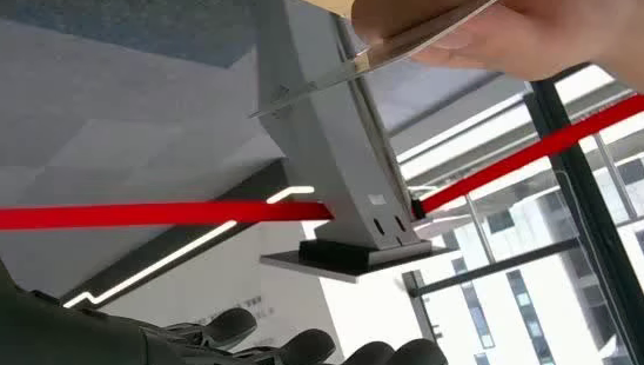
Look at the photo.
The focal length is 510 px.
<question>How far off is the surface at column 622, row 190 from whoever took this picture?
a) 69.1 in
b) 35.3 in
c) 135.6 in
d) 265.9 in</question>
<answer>c)</answer>
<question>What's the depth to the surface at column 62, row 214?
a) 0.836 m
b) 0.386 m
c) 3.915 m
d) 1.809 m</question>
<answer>a)</answer>
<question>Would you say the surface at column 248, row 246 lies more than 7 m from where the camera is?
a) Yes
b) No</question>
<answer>b)</answer>
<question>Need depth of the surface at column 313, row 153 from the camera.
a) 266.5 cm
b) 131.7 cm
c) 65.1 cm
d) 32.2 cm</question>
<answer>b)</answer>
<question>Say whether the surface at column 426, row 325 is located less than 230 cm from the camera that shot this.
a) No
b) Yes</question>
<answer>a)</answer>
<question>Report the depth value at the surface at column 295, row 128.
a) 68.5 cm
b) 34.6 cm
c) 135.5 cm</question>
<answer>c)</answer>
